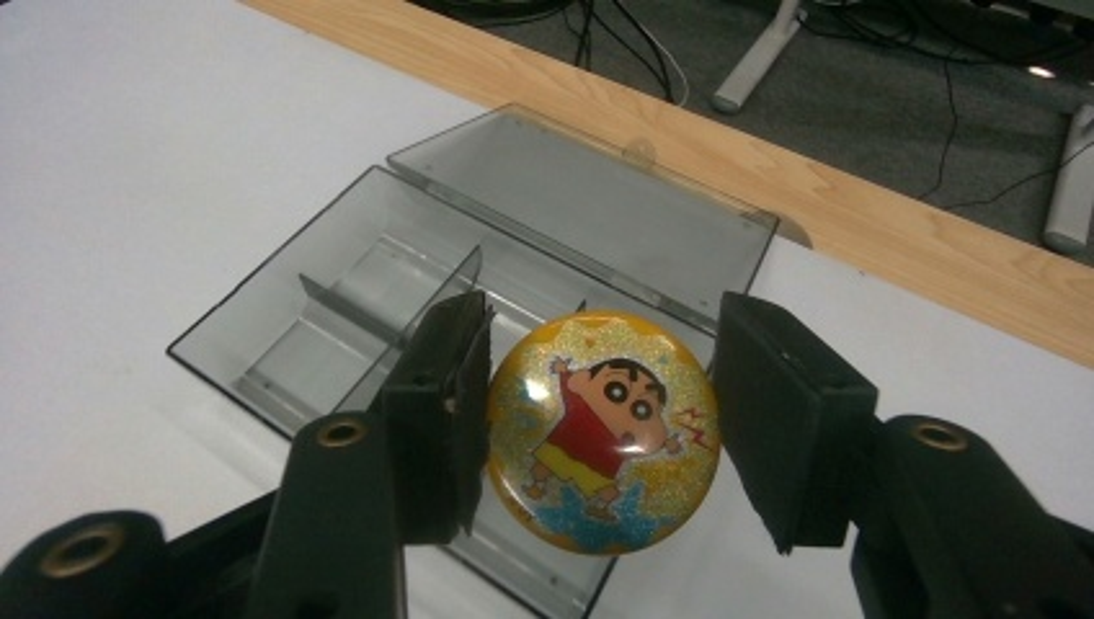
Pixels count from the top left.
The round badge at x=602, y=408 — depth in inches? Return JSON. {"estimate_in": 3.3}
the round badge at x=602, y=408 how wide
Use inches. Return JSON. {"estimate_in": 1.4}
